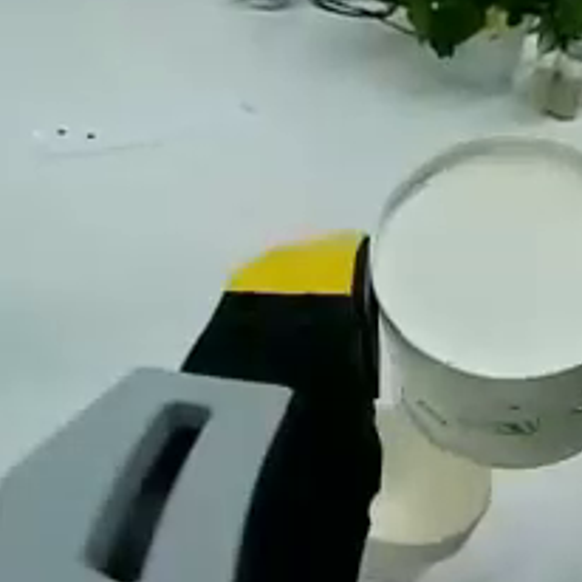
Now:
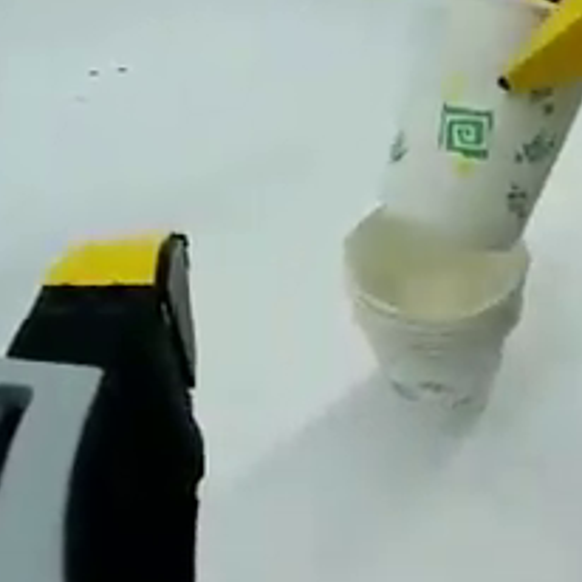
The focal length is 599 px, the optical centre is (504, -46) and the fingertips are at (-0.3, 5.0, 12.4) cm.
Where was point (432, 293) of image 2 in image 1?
[396, 502]
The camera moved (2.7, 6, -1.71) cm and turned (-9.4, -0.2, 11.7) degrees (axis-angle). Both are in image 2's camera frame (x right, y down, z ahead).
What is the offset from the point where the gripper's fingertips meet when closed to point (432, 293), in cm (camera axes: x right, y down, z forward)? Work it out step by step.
Match in image 1: (396, 502)
Lens distortion: too large to triangulate
Depth ~ 21.2 cm
Right of the camera ~ -2.9 cm
Down from the camera ~ 13.6 cm
From the fingertips = (right, down, depth) - fingertips = (-2.9, 13.6, 21.2) - (-0.3, 5.0, 12.4) = (-2.6, 8.6, 8.8) cm
Between the fingers? no
